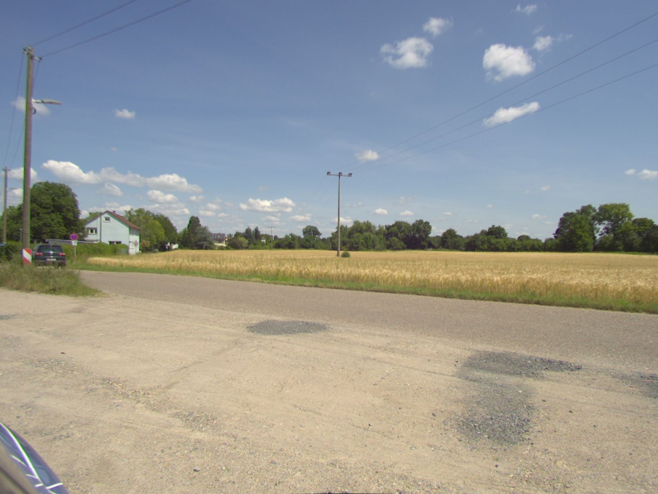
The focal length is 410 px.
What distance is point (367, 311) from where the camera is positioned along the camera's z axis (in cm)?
884

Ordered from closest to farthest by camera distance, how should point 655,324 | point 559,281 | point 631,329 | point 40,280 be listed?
point 631,329, point 655,324, point 559,281, point 40,280

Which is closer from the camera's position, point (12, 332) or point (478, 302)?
point (12, 332)

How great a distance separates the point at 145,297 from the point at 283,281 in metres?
5.15

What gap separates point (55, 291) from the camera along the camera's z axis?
12733mm

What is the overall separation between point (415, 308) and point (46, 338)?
6.84m

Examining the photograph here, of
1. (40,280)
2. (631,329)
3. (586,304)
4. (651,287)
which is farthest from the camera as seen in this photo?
(40,280)

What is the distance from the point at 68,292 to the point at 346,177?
5181cm

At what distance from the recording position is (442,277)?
42.6 ft

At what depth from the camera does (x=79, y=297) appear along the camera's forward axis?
12033 millimetres

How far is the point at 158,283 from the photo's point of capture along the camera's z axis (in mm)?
15347

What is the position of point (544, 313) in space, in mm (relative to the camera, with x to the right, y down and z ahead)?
(4477, 1332, 8331)

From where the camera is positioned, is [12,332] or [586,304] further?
[586,304]

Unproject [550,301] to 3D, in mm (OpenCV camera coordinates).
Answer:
(5251, 1243, 9505)

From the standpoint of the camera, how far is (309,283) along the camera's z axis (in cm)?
1471

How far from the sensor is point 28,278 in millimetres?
13685

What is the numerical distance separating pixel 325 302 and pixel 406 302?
1979 mm

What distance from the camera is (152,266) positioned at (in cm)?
2515

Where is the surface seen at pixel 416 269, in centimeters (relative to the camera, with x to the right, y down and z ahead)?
(344, 86, 1601)

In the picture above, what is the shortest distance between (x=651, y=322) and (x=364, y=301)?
5.88 meters

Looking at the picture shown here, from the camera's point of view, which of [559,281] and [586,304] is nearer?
[586,304]

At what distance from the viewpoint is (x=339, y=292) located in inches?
483

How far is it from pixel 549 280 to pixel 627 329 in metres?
4.84
